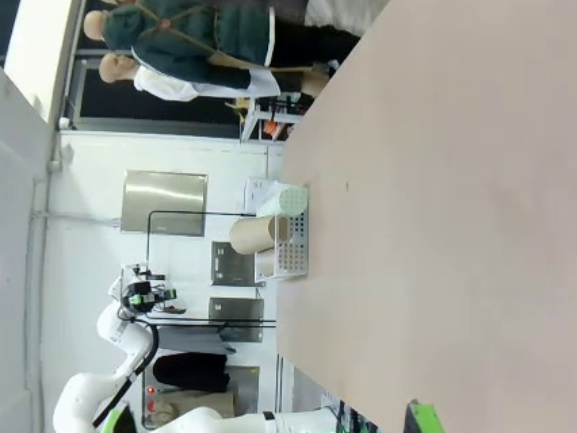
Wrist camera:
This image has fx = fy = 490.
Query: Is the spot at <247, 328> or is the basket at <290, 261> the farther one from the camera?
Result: The spot at <247, 328>
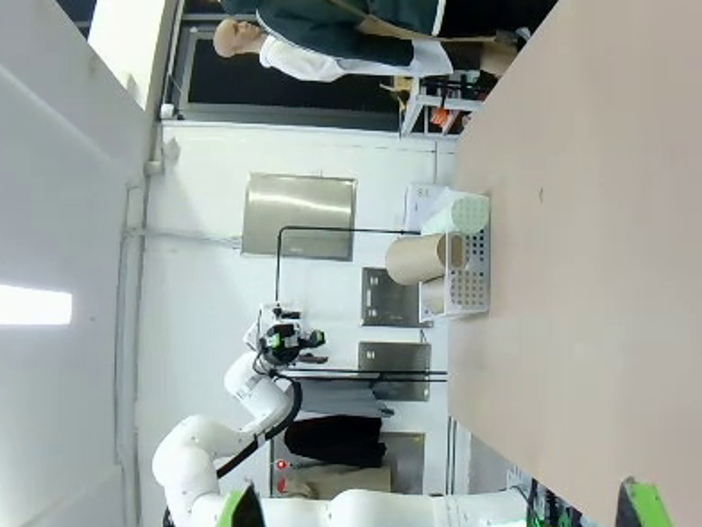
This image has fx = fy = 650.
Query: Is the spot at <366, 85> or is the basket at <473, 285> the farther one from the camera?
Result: The spot at <366, 85>
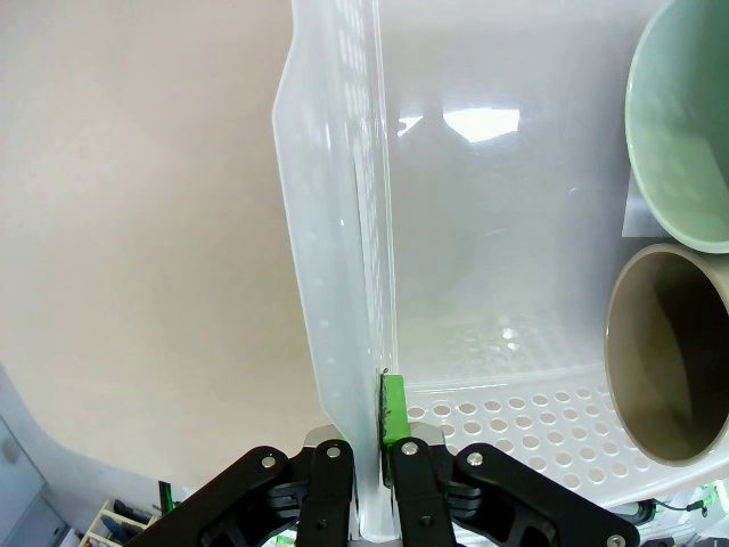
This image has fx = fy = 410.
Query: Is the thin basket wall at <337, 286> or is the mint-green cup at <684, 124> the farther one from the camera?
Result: The mint-green cup
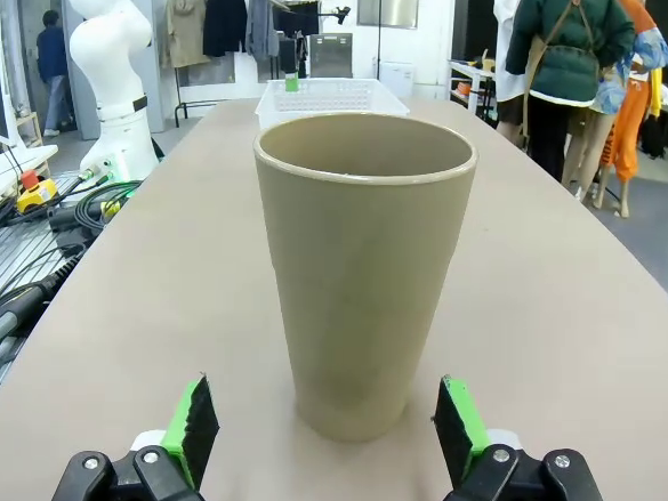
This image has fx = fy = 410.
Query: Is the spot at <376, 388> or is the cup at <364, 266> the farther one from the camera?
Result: The spot at <376, 388>
